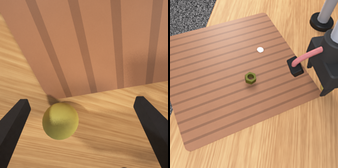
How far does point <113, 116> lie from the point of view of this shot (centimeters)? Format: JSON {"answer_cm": 16.5}
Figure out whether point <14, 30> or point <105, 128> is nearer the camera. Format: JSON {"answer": "point <14, 30>"}
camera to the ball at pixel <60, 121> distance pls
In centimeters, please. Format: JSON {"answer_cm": 11.8}
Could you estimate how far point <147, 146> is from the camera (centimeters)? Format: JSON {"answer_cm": 21.3}
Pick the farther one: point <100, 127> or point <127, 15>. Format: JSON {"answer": "point <100, 127>"}
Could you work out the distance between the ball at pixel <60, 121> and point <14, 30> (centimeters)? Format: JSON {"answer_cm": 8.9}
